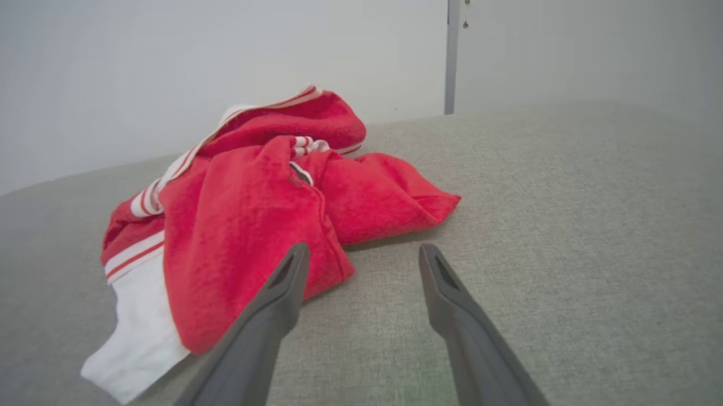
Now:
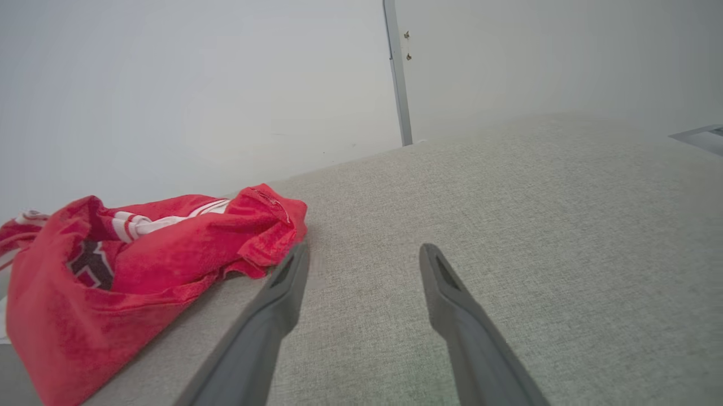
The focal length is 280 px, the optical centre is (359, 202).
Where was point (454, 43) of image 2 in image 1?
[515, 16]
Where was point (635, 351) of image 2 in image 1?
[667, 310]
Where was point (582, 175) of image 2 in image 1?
[634, 158]
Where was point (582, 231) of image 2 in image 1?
[628, 207]
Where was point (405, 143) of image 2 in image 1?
[446, 111]
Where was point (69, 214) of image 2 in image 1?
moved
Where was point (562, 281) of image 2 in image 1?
[605, 245]
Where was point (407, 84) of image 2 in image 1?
[458, 53]
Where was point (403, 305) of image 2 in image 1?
[450, 245]
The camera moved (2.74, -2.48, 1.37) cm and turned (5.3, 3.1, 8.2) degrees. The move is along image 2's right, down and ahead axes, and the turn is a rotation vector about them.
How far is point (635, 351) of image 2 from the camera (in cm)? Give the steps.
Match in image 1: (667, 310)
Lens distortion: too large to triangulate
Estimated depth ~ 12.4 cm
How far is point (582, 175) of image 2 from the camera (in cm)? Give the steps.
Match in image 1: (634, 158)
Lens distortion: too large to triangulate
Estimated depth ~ 23.9 cm
